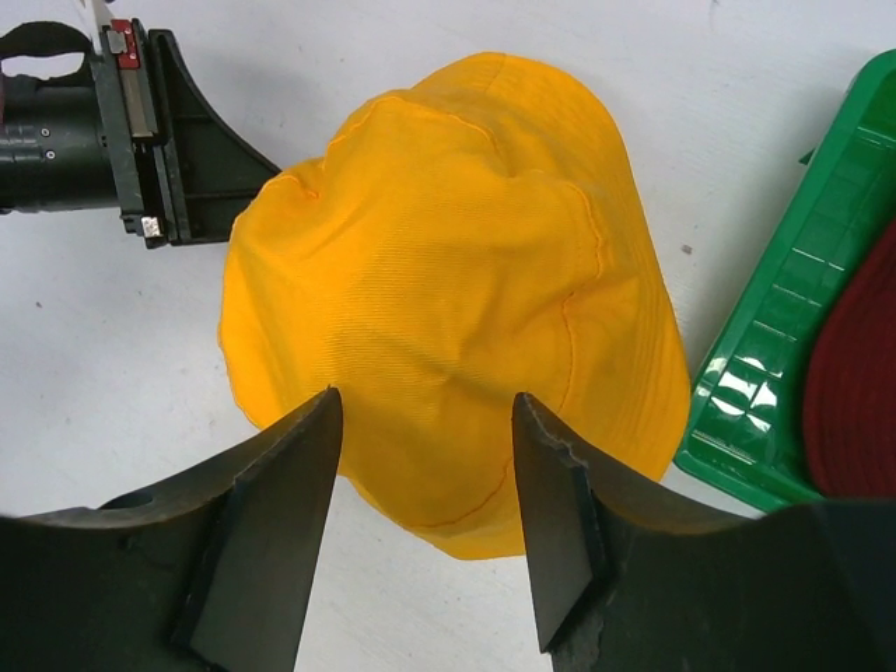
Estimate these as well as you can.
When the yellow hat near (x=452, y=265) is moved to the fabric near (x=850, y=381), does it go right or left in the photo?
Answer: right
The yellow hat near (x=452, y=265) is fixed in place. Closer to the camera or farther from it: which way does the fabric near (x=850, y=381) have to go to reach it?
Answer: closer
quick one: in the image, would the yellow hat near (x=452, y=265) go down or up to get to the fabric near (x=850, y=381)?
Answer: down
